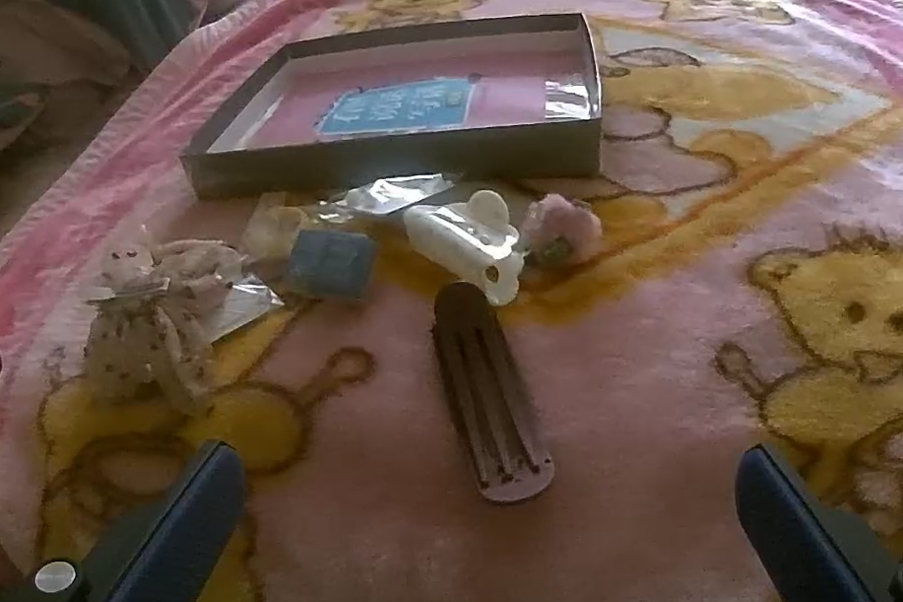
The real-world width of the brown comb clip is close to 3 centimetres.
